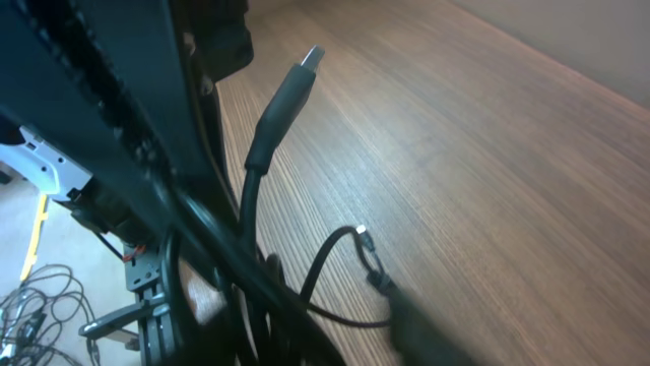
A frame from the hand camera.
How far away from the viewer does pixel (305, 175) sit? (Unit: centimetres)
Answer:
Roughly 55.1 cm
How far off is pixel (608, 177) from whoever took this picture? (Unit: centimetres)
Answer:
Roughly 44.3 cm
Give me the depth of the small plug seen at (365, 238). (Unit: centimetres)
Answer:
Roughly 46.4 cm
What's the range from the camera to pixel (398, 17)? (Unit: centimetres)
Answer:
Roughly 76.9 cm
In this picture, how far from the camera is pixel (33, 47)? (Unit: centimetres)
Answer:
Roughly 6.5 cm
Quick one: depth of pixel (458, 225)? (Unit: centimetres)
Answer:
Roughly 44.7 cm
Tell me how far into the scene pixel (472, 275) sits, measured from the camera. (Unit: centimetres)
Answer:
Roughly 40.6 cm
